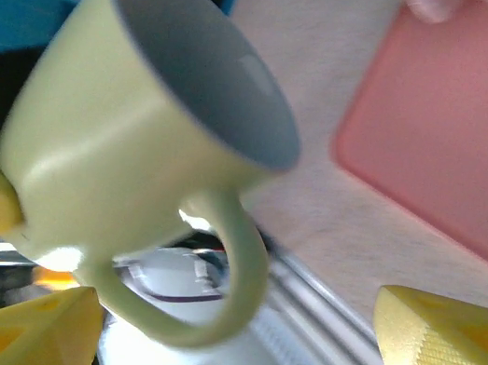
* **the pink tray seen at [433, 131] vs the light green mug gripper proximity:** the light green mug
